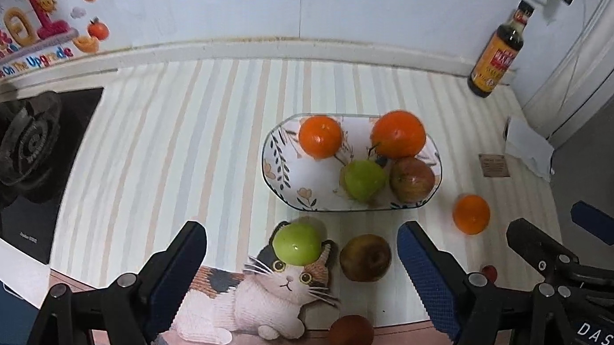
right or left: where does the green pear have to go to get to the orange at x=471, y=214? Right
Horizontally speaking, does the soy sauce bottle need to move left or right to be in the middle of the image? Left
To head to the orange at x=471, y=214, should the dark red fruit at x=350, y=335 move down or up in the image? Up
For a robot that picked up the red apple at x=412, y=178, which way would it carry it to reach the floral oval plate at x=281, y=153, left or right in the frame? Left
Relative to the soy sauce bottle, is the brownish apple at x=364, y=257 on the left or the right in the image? Left
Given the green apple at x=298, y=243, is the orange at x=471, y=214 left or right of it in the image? Right
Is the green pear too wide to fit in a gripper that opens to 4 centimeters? Yes
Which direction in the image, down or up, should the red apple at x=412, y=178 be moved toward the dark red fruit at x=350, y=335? Down
